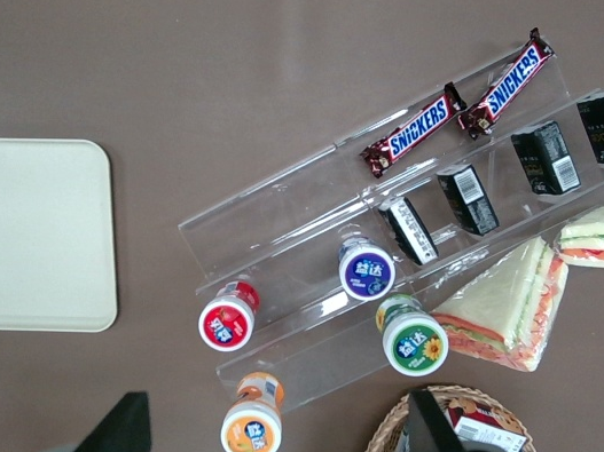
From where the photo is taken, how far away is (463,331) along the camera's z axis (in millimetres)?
406

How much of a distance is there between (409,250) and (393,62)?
0.853 feet

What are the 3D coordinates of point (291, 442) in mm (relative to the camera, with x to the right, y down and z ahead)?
(-15, 319, 636)

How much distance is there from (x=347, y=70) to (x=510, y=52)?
210 mm

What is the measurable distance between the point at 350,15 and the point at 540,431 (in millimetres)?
640

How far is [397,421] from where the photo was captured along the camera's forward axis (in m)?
0.579

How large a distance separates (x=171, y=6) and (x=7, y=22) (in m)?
0.214

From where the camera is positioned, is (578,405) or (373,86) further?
(578,405)

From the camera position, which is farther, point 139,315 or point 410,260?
point 139,315

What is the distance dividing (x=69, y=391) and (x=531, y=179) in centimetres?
68.1

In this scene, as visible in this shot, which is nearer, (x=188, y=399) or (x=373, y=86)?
(x=373, y=86)

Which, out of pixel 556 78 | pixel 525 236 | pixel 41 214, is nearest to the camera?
pixel 525 236

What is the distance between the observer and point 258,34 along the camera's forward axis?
1.886 ft

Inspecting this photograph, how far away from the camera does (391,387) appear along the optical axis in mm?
621

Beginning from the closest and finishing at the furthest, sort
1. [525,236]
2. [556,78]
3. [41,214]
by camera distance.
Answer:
[525,236] < [556,78] < [41,214]

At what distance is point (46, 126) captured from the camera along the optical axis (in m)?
0.597

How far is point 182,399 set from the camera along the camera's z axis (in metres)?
0.634

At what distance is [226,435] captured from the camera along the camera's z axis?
0.393m

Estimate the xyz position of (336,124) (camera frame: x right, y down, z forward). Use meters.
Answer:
(0.045, -0.133, 0.584)

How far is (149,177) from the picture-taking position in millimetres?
601

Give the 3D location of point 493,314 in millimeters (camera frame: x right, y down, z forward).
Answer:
(168, 78, 380)

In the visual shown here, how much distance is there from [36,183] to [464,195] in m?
0.549

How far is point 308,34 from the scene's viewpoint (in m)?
0.573
